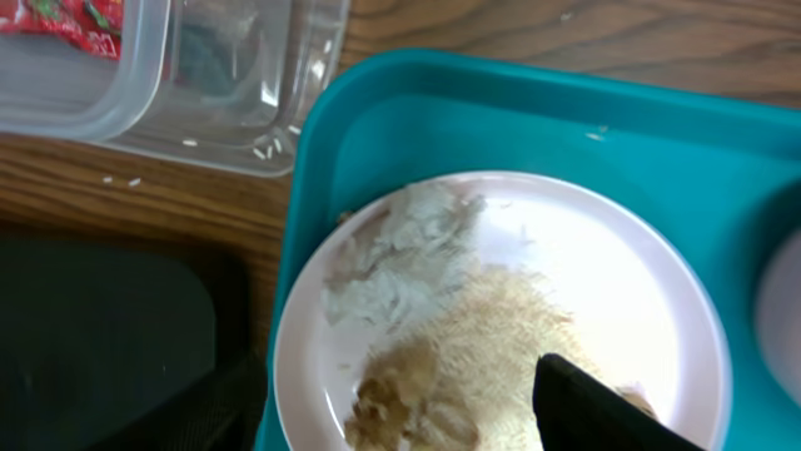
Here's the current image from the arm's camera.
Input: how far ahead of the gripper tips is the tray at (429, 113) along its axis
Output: Approximately 4.3 in.
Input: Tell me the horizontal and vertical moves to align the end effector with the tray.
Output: Right by 0.5 in / up by 1.5 in.
